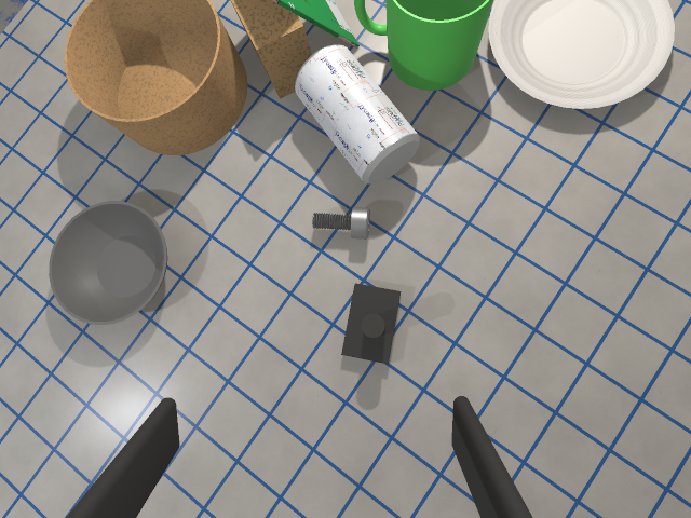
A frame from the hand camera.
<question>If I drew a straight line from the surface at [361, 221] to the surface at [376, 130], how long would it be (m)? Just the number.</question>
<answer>0.08</answer>
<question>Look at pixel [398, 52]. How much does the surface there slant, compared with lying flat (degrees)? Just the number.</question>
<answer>89</answer>
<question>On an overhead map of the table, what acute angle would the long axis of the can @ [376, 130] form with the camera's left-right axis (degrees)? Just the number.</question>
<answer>55</answer>
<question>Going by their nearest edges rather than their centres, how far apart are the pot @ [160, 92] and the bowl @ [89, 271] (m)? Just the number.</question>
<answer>0.06</answer>
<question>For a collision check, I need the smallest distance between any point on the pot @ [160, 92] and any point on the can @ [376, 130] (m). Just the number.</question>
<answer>0.06</answer>
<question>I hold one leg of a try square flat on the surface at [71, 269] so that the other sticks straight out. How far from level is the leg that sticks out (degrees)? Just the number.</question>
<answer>38</answer>
